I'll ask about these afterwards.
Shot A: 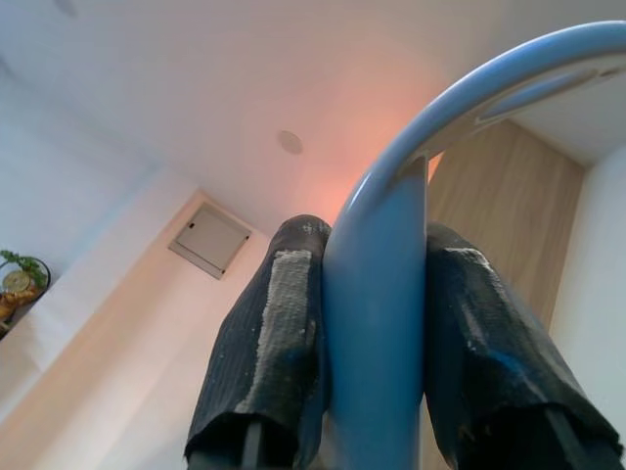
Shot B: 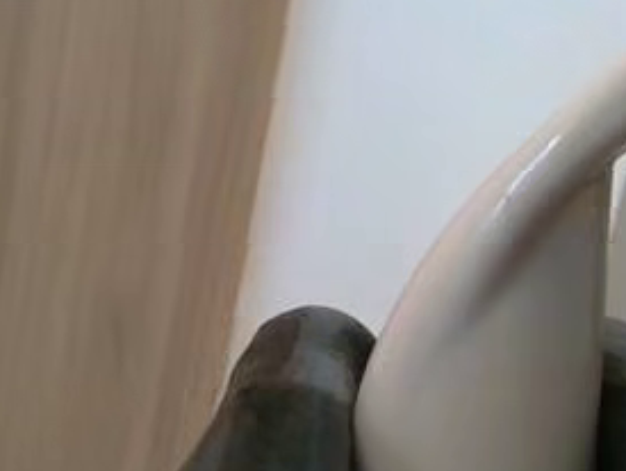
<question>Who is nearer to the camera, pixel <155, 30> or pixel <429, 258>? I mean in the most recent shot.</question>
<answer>Pretty sure it's pixel <429, 258>.</answer>
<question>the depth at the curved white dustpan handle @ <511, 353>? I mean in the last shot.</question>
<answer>Roughly 65 millimeters.</answer>
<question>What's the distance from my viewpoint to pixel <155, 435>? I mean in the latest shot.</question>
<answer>Roughly 958 millimeters.</answer>
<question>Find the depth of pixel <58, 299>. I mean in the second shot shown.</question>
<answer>Around 875 millimeters.</answer>
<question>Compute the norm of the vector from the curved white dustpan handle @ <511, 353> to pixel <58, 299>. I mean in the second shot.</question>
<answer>approx 851 millimeters</answer>
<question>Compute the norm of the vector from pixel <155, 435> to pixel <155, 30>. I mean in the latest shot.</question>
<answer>They're about 407 millimeters apart.</answer>
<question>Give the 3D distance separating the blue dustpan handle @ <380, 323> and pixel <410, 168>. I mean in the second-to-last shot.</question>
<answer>approx 29 millimeters</answer>
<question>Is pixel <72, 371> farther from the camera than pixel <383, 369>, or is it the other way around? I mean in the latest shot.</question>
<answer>Pixel <72, 371> lies farther out.</answer>
